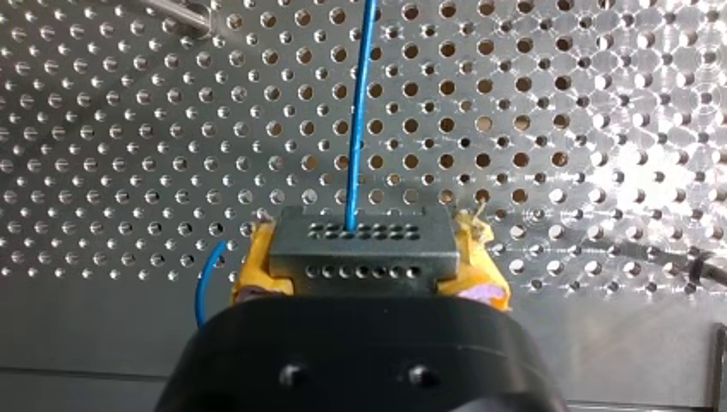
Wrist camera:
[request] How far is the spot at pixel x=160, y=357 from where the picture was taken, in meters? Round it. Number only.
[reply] 0.34
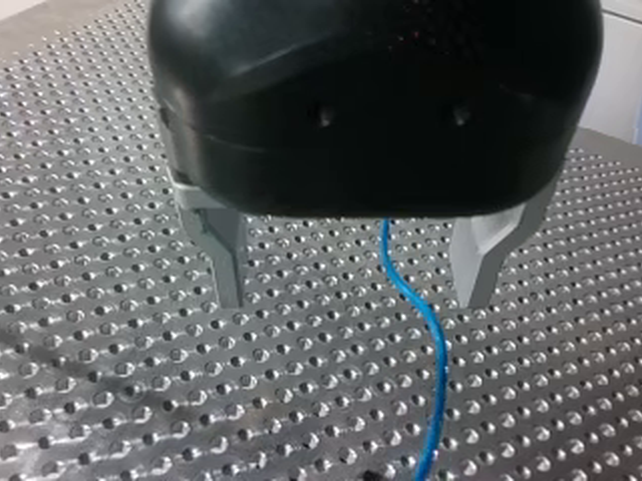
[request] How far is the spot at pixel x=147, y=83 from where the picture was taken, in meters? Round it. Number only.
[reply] 0.55
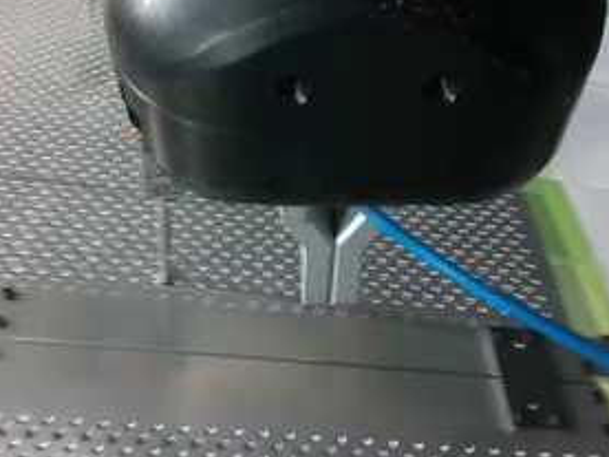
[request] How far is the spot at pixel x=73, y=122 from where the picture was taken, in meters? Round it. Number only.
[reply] 0.73
